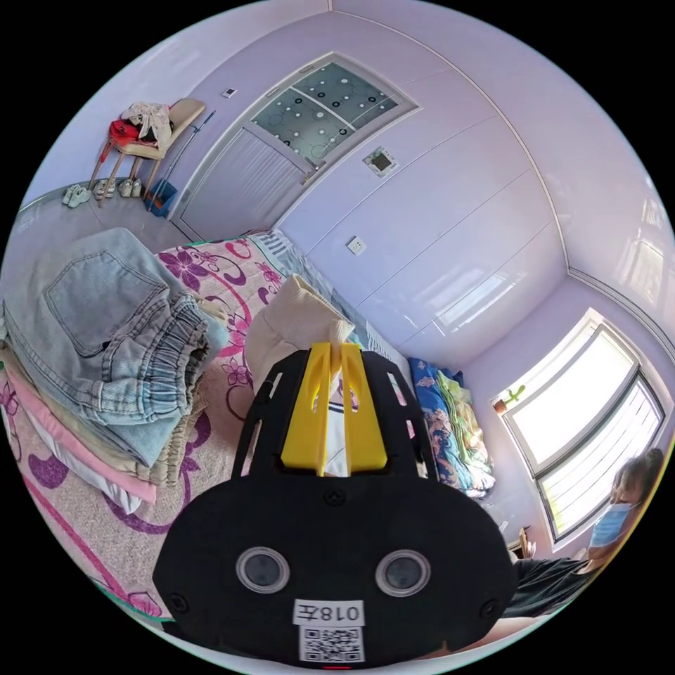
depth of the point at (267, 246): 0.896 meters
Distance (the point at (267, 246), the point at (332, 263)): 0.577 meters
nearer item, the point at (462, 204) vs the point at (298, 384): The point at (298, 384)
the point at (202, 203) distance to camera: 1.088 meters
camera range to the point at (332, 263): 1.370 meters
estimated 3D distance, the point at (342, 169) to the point at (485, 459): 2.229 meters
the point at (342, 169) z distance from camera: 1.022 meters
the point at (485, 459) depth estimate: 1.023 meters
